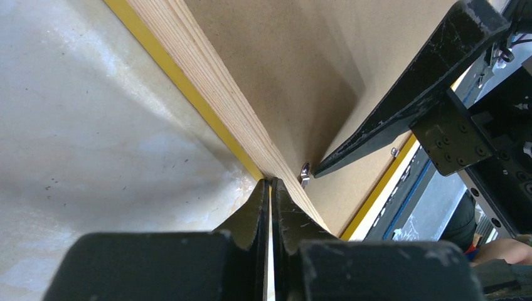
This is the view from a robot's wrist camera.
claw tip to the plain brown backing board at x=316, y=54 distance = 7.8 cm
